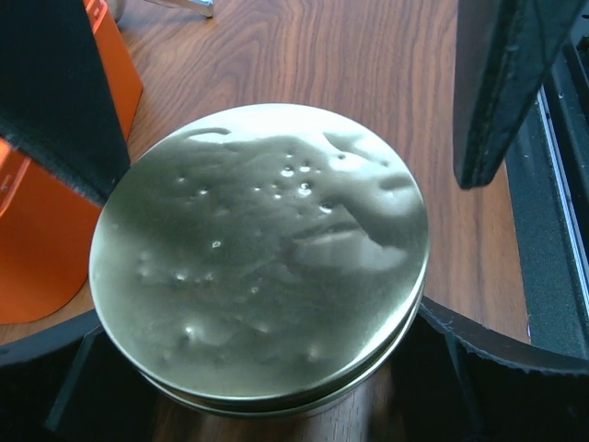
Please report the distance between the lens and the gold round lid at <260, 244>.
8.2 centimetres.
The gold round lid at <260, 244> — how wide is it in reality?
7.8 centimetres.
